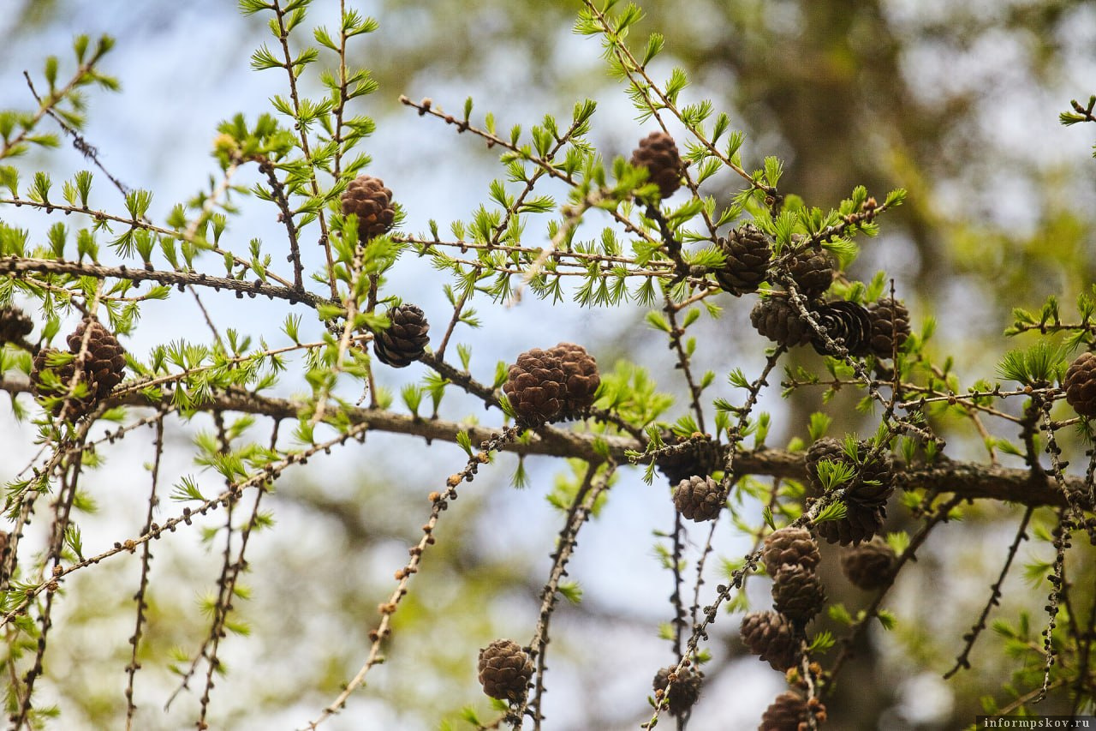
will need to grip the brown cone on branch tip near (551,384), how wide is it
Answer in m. 0.031 m
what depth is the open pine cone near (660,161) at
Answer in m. 0.379 m
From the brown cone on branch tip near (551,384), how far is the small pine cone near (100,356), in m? 0.174 m
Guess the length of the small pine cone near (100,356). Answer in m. 0.028 m
